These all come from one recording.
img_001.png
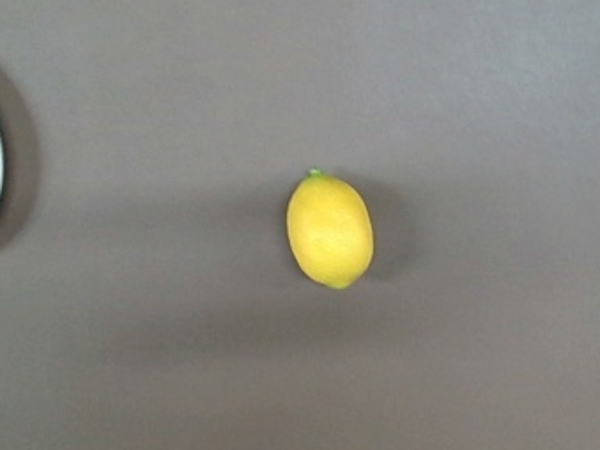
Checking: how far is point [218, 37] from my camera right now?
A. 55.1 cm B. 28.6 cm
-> A
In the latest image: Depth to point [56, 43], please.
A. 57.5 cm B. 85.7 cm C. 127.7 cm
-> A
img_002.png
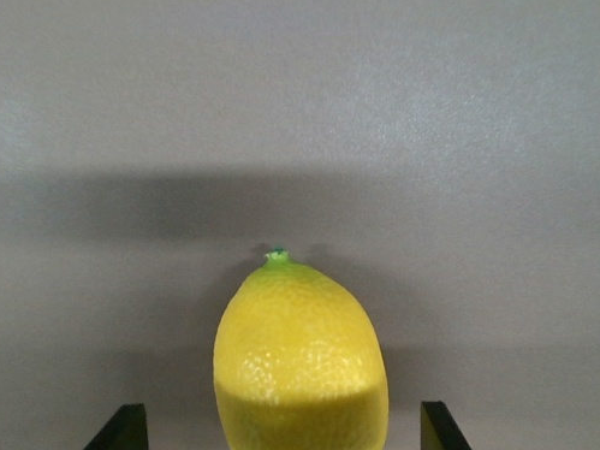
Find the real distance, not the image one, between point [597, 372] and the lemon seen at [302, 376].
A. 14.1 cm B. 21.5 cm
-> A
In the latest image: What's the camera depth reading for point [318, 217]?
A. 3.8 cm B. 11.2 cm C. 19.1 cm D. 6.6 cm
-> C
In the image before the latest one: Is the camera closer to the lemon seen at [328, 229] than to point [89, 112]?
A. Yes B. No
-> A
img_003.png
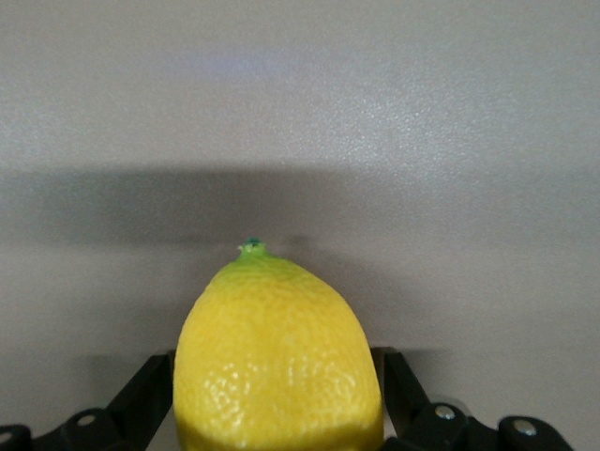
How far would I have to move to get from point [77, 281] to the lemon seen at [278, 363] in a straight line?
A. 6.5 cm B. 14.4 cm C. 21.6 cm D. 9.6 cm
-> D
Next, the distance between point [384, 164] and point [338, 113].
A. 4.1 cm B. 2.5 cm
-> B
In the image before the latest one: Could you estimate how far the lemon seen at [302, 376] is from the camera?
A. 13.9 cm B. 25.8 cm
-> A
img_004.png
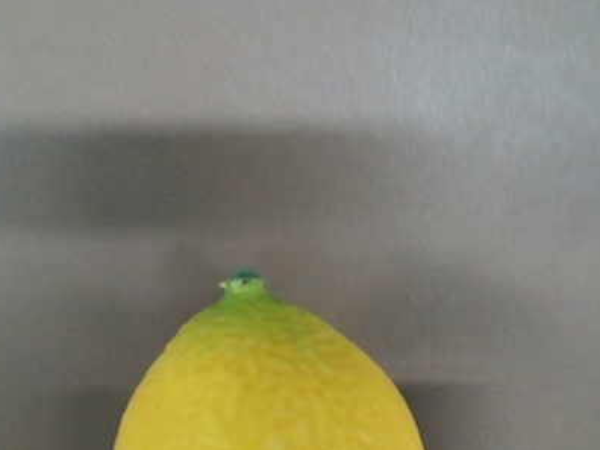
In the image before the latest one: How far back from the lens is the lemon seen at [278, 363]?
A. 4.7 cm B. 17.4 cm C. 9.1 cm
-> C
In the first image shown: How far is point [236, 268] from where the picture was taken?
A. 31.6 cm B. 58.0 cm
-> B
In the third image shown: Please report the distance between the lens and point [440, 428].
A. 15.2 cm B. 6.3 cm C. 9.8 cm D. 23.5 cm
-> C
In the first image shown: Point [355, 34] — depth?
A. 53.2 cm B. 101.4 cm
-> A
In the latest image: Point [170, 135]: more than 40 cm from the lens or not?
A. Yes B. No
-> B
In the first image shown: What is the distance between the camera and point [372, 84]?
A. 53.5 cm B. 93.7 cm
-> A
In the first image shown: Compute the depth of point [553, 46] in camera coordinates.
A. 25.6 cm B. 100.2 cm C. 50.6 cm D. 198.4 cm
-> C
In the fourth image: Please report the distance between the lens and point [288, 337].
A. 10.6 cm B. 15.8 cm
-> A
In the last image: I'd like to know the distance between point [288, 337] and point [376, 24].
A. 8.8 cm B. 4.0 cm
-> A
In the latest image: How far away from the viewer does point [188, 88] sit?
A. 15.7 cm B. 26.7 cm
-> A
